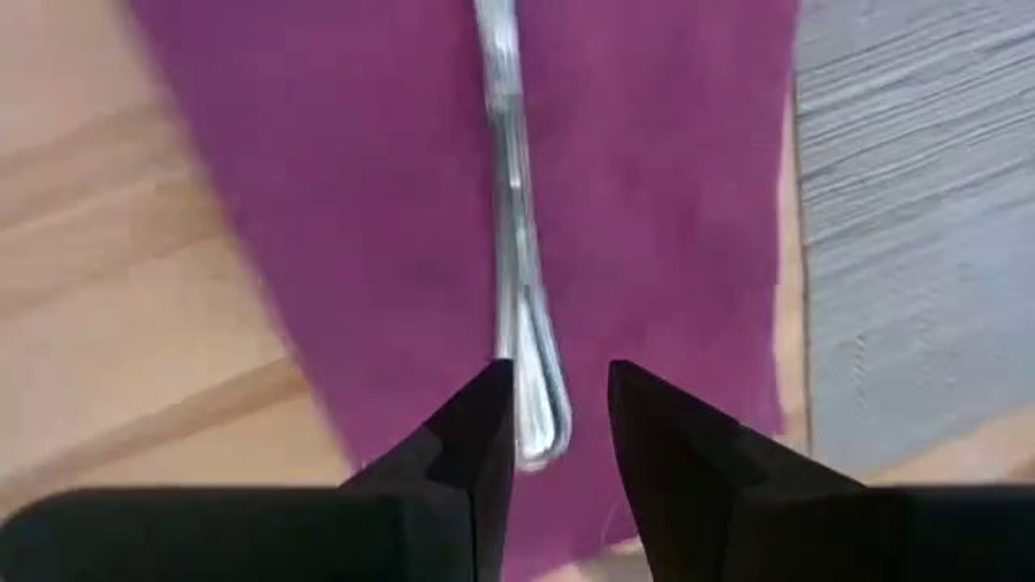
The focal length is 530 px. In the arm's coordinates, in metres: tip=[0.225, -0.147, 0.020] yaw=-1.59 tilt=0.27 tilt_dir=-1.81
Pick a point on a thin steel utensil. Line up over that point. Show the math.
Thin steel utensil: pixel (526, 345)
Going straight down, the gripper lands at: (532, 327)
Gap right in the picture: about -0.001 m
Gap up in the picture: about -0.005 m
Picture right, in the arm's axes = (cos(yaw), sin(yaw)) = (cos(-1.59), sin(-1.59)) = (-0.019, -1.000)
Picture up, in the arm's axes = (-sin(yaw), cos(yaw)) = (1.000, -0.019)
Move = gap right * picture right + gap up * picture up = -0.001 * (-0.019, -1.000) + (-0.005) * (1.000, -0.019) = (-0.005, 0.001) m
New position = tip + move = (0.225, -0.147) + (-0.005, 0.001) = (0.220, -0.146) m
Length of the move = sqrt((-0.005)^2 + 0.001^2) = 0.005 m
Already lined up (within 0.02 m)? 0.005 < 0.02, so yes
